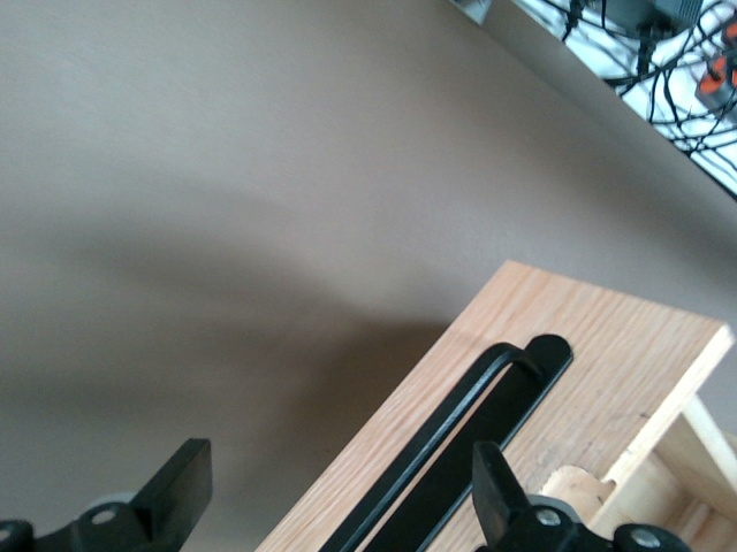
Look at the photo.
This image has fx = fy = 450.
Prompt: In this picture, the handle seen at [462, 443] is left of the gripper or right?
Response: right

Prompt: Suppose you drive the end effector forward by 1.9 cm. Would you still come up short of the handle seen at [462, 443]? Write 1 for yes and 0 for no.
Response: 1

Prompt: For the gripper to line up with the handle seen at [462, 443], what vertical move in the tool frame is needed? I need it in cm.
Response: 3.1 down

